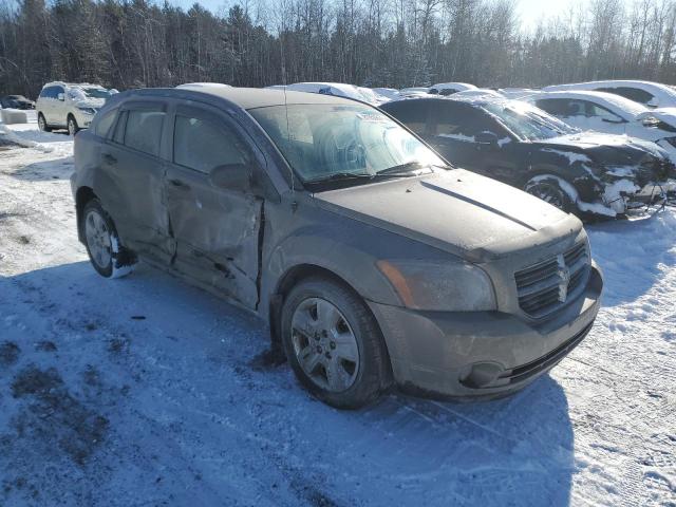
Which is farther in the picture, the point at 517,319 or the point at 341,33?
the point at 341,33

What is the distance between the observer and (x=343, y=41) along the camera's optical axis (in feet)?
188

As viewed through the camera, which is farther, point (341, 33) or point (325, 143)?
point (341, 33)

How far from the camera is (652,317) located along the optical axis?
4.41 m

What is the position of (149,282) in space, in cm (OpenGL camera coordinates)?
(-182, -28, -490)

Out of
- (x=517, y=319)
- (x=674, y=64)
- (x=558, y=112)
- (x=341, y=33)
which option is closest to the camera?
(x=517, y=319)

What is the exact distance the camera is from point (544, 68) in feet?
203

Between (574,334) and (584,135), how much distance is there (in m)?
5.73

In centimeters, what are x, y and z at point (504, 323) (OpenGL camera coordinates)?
(84, -36, -258)

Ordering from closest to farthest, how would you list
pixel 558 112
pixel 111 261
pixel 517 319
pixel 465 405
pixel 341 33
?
pixel 517 319 < pixel 465 405 < pixel 111 261 < pixel 558 112 < pixel 341 33

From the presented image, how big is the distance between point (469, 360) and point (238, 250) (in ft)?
5.70

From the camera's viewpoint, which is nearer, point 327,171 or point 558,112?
point 327,171

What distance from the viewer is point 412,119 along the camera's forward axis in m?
7.97

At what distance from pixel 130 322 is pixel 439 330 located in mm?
2701

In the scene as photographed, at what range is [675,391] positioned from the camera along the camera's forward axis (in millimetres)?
3395

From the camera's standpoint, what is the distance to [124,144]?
179 inches

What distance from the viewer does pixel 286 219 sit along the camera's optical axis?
3.17 m

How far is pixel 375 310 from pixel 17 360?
8.54 feet

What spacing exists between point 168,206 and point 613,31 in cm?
7227

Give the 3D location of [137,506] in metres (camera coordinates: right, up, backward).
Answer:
(-0.93, -1.18, -2.37)

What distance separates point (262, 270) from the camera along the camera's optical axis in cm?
334

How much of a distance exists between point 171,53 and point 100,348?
63.4 meters

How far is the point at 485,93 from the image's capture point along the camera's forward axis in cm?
1648
